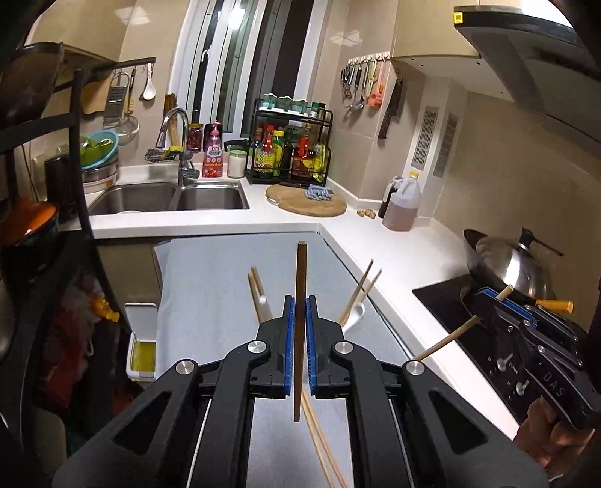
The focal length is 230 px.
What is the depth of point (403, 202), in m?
0.820
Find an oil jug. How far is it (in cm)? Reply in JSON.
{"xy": [402, 205], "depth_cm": 82.4}
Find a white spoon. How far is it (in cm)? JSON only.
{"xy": [355, 315], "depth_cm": 31.6}
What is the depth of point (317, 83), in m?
1.042
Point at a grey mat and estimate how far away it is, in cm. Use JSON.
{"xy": [210, 285], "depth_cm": 51.8}
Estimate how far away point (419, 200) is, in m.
0.836
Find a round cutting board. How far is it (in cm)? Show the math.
Pixel: (306, 201)
Edges: (265, 195), (346, 209)
Span in pixels = sqrt((346 - 265)^2 + (209 - 195)^2) = 82 px
Real span: about 33.5 cm
Distance from the camera = focal length * real span / span in pixels = 230 * 33.5 / 82 = 94.0 cm
